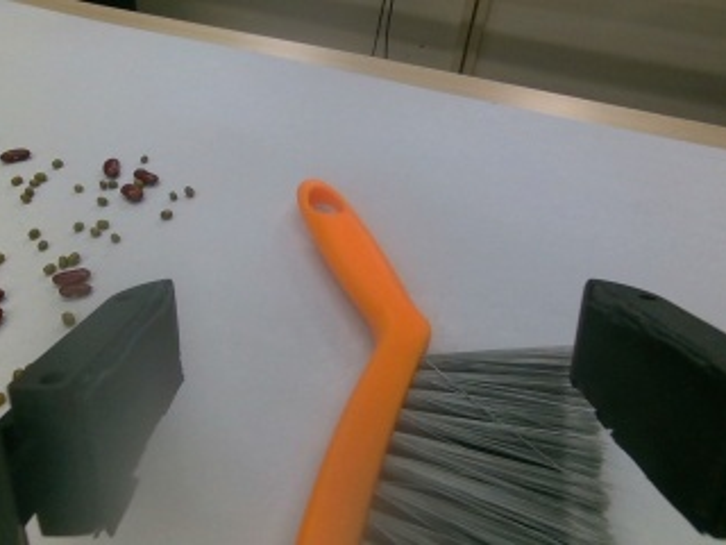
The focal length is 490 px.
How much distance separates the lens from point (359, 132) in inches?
12.51

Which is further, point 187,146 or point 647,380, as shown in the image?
point 187,146

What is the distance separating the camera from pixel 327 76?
382 mm

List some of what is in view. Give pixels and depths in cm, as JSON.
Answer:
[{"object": "brush", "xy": [384, 375], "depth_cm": 16.8}]

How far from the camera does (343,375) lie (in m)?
0.178

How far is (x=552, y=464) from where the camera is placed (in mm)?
158

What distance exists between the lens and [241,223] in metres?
0.236

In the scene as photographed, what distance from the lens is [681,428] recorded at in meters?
0.071

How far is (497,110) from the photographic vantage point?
1.189 feet

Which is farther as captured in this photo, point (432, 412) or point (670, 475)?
point (432, 412)

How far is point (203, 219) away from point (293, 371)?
0.101 metres

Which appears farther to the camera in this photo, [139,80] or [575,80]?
[575,80]

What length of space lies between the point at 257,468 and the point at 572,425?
10.4 centimetres

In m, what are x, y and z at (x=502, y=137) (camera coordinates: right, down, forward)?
(0.091, -0.089, 0.331)

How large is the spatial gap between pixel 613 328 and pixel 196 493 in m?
0.121

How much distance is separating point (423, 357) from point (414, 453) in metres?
0.038

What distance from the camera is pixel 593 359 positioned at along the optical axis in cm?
8.6

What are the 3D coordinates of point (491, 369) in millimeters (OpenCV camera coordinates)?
(46, 35, 184)
